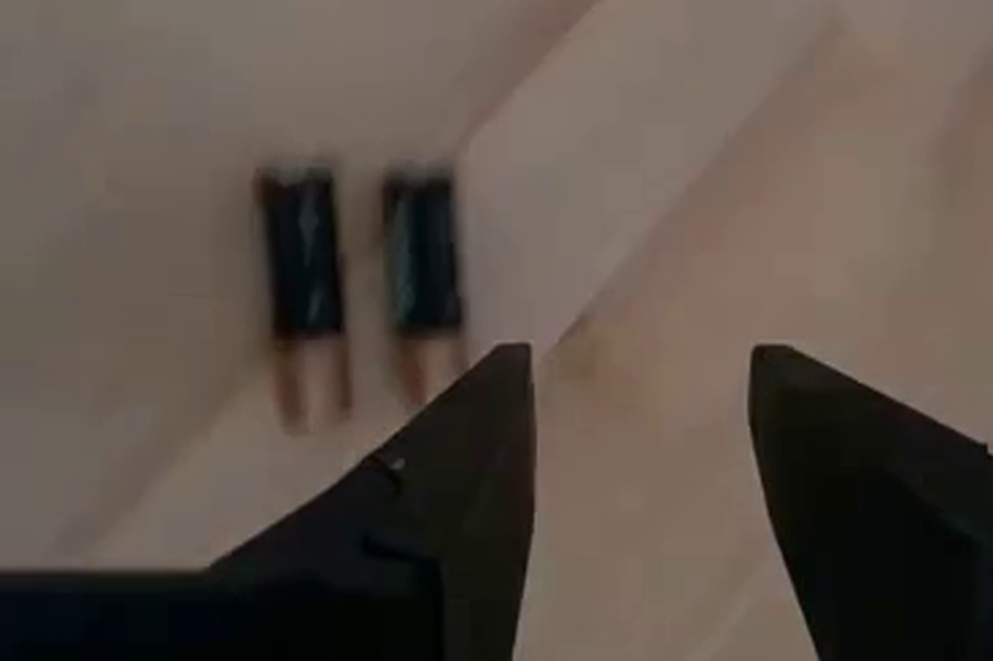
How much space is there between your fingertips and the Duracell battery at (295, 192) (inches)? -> 3.2 inches away.
